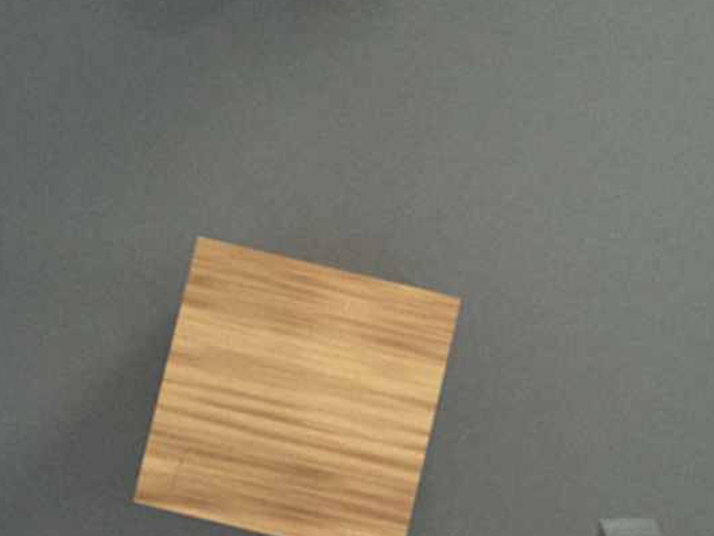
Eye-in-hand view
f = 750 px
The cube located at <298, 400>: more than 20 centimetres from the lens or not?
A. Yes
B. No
B
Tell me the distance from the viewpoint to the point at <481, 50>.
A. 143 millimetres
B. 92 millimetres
A
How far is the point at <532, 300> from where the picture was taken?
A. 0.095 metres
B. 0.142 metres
B
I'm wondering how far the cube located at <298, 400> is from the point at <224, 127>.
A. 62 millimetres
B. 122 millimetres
A
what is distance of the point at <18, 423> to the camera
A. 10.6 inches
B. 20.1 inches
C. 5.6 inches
C
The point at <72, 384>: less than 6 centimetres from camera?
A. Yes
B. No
B
